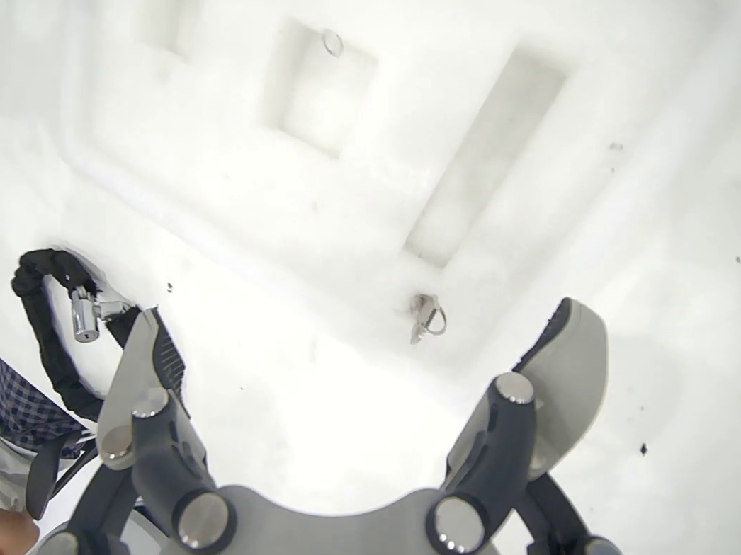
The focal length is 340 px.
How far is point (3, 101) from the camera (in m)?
0.28
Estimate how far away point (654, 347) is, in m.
0.17
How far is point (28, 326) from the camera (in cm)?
40.7
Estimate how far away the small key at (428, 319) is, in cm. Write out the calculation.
Actual size ≈ 2.0 cm
Edges: (428, 294), (428, 334)
Apparent size = 334 − 294 = 40 px
Depth = focal length × actual size ÷ apparent size = 340 × 2.0 ÷ 40 = 17.0 cm
